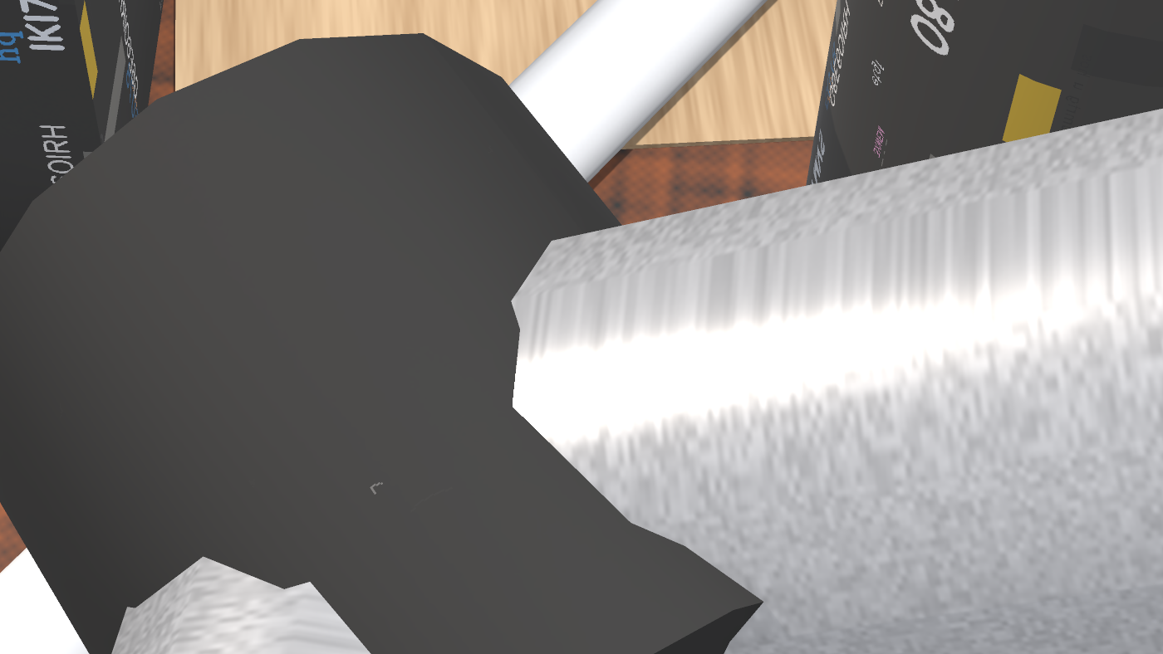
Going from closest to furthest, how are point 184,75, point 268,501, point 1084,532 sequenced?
point 1084,532
point 268,501
point 184,75

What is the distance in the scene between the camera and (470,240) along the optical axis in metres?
0.298

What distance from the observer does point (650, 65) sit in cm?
50.5

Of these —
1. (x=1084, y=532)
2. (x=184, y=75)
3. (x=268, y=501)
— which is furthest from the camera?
(x=184, y=75)

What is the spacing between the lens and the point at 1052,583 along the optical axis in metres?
0.259

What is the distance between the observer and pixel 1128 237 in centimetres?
25.8

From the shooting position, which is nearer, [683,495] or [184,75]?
[683,495]

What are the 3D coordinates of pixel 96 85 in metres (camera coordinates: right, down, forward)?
(-0.089, -0.044, 0.461)

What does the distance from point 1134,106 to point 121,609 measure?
6.56 inches

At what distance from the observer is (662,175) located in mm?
518

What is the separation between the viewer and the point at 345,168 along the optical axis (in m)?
0.302

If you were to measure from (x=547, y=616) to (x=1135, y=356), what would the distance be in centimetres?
6.7

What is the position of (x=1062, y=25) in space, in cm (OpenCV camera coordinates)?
(6.9, -4.3, 36.0)

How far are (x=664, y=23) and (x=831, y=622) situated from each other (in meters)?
0.257

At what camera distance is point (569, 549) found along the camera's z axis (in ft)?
0.891

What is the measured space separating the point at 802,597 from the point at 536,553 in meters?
0.029

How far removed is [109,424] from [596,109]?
0.215m

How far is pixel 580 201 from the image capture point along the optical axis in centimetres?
32.1

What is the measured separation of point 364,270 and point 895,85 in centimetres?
13.1

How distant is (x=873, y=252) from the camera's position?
272 millimetres

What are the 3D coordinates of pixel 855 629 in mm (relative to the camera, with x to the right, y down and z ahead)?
(29, 32, 269)

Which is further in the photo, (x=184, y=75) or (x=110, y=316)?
(x=184, y=75)
